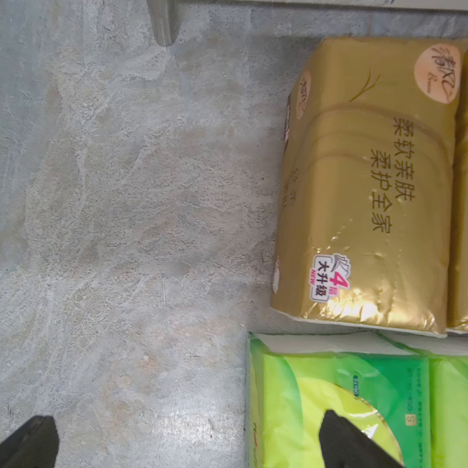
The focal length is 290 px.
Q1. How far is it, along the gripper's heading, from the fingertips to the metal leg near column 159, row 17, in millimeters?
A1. 203 millimeters

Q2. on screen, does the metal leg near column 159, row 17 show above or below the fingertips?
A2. Above

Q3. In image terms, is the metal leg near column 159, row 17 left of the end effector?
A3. Yes

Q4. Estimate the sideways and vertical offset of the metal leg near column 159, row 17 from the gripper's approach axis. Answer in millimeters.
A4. Left 23 millimeters / up 141 millimeters

